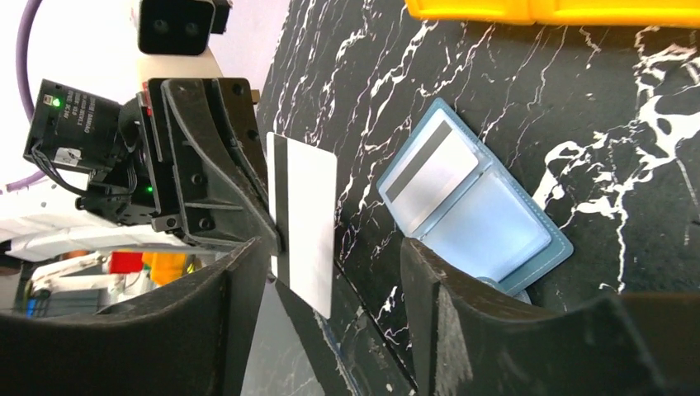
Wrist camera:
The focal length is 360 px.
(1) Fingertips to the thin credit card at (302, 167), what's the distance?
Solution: roughly 3.9 cm
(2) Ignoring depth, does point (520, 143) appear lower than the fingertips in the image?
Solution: no
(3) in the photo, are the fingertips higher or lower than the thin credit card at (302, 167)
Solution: lower
